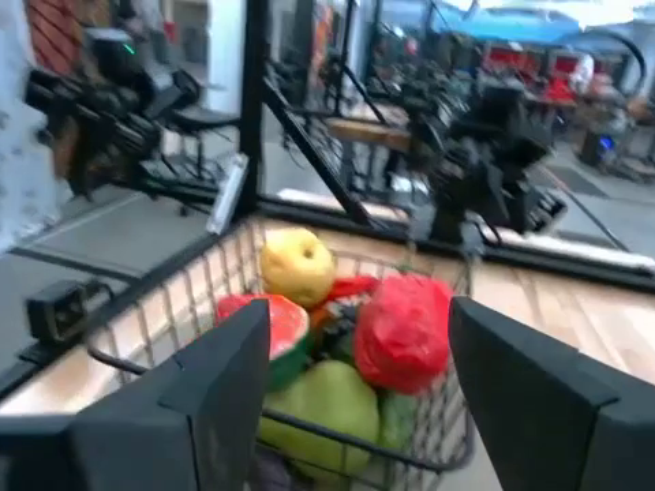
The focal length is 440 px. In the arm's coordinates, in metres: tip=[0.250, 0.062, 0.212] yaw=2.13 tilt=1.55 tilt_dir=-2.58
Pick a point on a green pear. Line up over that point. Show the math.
Green pear: at (329, 397)
Where the gripper would land: below the image
Gap right in the image ~ 0.012 m
Gap up in the image ~ 0.148 m
Image right, in the arm's axes = (cos(yaw), sin(yaw)) = (cos(2.13), sin(2.13)) = (-0.531, 0.848)
Image up, in the arm's axes = (-sin(yaw), cos(yaw)) = (-0.848, -0.531)
Move = gap right * image right + gap up * image up = 0.012 * (-0.531, 0.848) + 0.148 * (-0.848, -0.531) = (-0.132, -0.068) m
Target = tip + move = (0.250, 0.062) + (-0.132, -0.068) = (0.118, -0.006) m
Distance to move = sqrt((-0.132)**2 + (-0.068)**2) = 0.148 m
Already lined up (within 0.02 m)? 0.148 >= 0.02, so no
